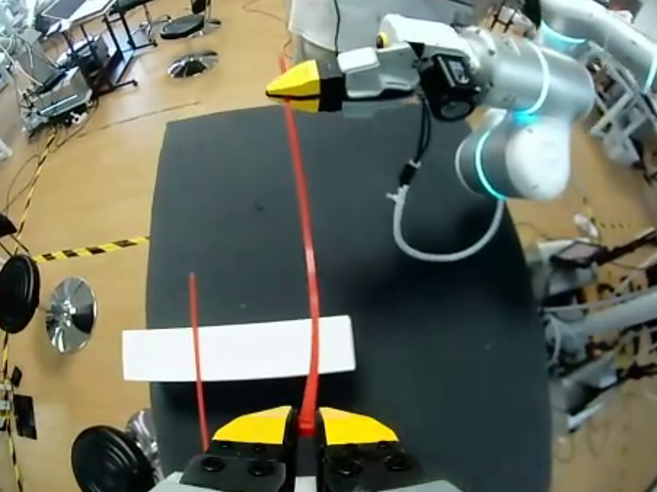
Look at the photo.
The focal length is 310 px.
far object point x=209, y=102 vs point x=484, y=245: point x=209, y=102
point x=532, y=249 observed depth (millimetres): 1125
distant one of point x=130, y=134, point x=168, y=143: point x=130, y=134
line length point x=130, y=134 to point x=402, y=306 (millimetres): 1883
point x=402, y=306 camera range (millimetres): 465
point x=162, y=467 distance from lens (millimetres): 327
